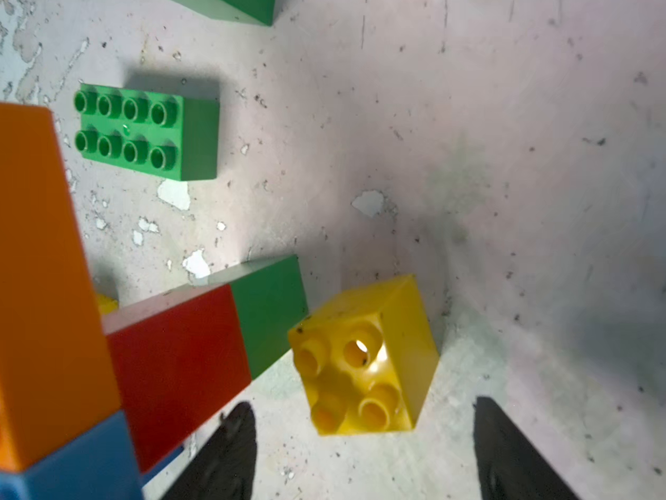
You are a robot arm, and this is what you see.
You point straight at the yellow square brick seen at (365, 361) after moving 0.1 in right and 0.4 in up.
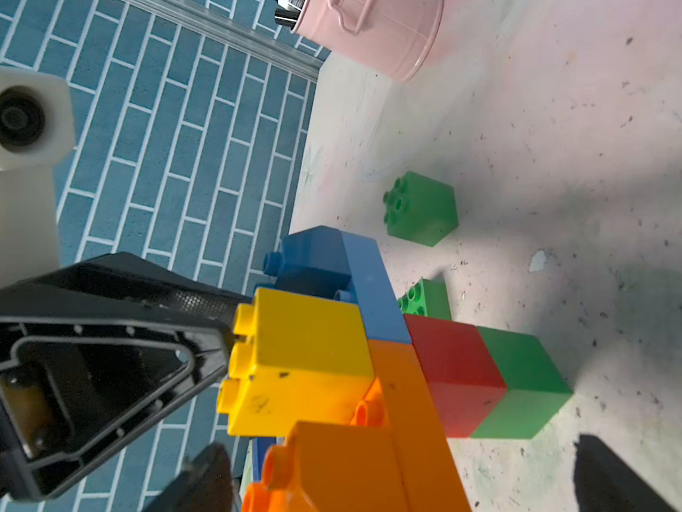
You point straight at the orange brick seen at (357, 494) after moving 0.3 in left and 0.3 in down.
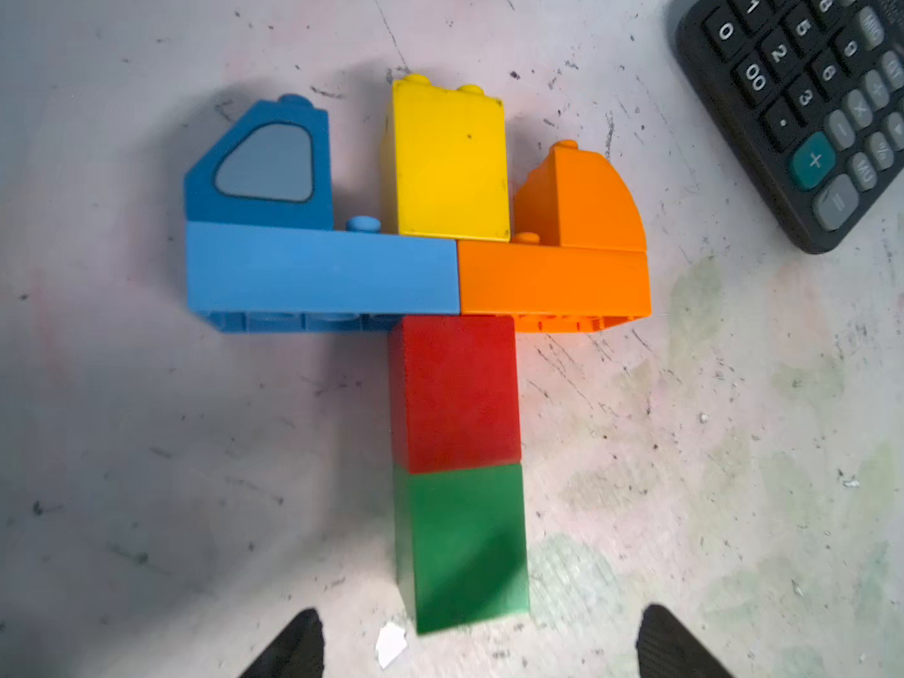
You point straight at the lego fork seen at (452, 330) after moving 0.3 in left and 1.8 in up.
